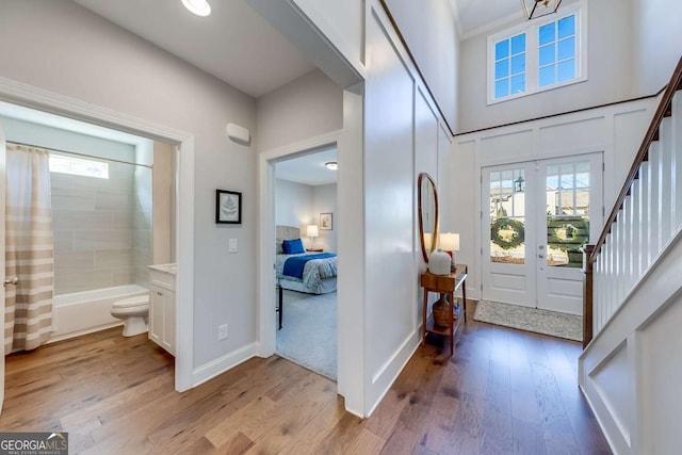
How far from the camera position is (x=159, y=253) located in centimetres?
308

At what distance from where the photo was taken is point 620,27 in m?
3.40

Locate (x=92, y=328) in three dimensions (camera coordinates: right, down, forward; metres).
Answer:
(-2.88, 1.17, 2.83)

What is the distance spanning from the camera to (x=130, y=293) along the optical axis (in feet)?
11.2

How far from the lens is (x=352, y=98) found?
1.59 meters

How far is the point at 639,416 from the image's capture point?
3.64 ft

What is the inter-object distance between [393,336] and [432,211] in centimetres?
162

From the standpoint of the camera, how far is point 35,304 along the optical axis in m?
2.47

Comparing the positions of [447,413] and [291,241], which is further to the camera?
[291,241]

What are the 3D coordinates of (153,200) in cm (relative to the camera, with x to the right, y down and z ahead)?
(-236, -34, 309)

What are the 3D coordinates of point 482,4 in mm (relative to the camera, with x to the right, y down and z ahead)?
(2302, -3630, 3990)

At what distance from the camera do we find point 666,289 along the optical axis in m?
0.96

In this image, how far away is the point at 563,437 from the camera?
1420mm

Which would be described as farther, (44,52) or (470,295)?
(470,295)

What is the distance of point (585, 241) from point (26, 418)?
571 cm

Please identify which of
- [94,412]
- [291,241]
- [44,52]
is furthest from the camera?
[291,241]

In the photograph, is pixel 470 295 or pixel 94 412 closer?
pixel 94 412

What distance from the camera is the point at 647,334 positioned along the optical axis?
111cm

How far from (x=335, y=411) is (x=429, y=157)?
2715 mm

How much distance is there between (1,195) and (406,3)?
3.27m

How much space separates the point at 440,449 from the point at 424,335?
126 cm

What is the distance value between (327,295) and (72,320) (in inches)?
127

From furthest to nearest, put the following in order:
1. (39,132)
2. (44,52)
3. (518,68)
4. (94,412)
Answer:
(518,68) → (39,132) → (94,412) → (44,52)
